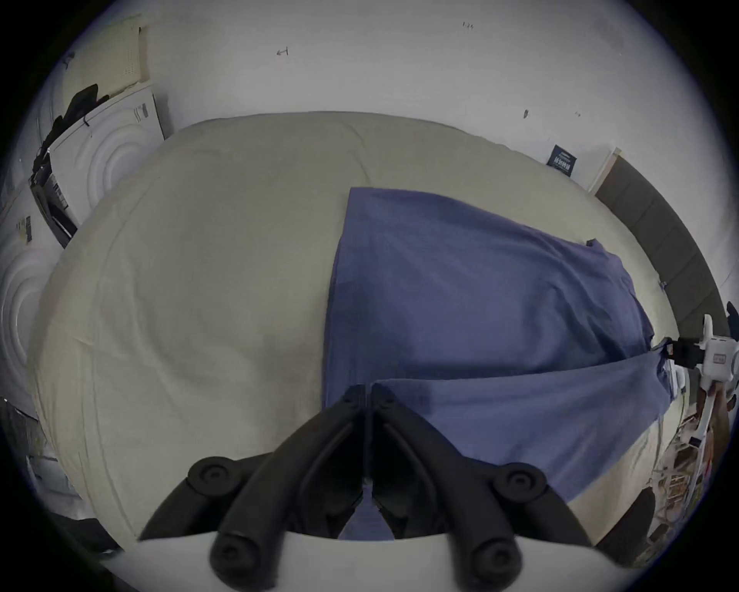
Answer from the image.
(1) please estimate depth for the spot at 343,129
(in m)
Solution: Approx. 0.42 m.
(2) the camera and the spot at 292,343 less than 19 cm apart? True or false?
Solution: True.
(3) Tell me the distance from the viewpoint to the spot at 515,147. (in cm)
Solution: Approx. 67 cm.
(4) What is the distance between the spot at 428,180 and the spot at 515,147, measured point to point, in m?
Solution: Approx. 0.82 m.
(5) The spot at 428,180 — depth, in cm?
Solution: Approx. 29 cm.
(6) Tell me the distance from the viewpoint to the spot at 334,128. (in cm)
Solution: Approx. 42 cm.
